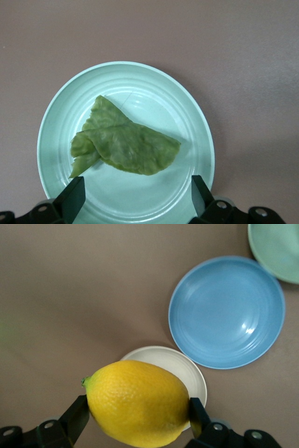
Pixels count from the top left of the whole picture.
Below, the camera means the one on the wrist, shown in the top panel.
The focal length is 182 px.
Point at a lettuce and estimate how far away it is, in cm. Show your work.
Pixel: (124, 144)
Edge pixels: (78, 132), (150, 174)
Size in pixels = sqrt((150 - 78)**2 + (174 - 132)**2) = 83 px
Real size ~ 8.2 cm
Distance = focal length * real size / size in pixels = 182 * 8.2 / 83 = 18.0 cm
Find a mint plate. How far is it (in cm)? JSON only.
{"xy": [195, 122], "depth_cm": 17.7}
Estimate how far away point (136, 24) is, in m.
0.214
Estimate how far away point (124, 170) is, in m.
0.183
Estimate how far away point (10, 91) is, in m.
0.260
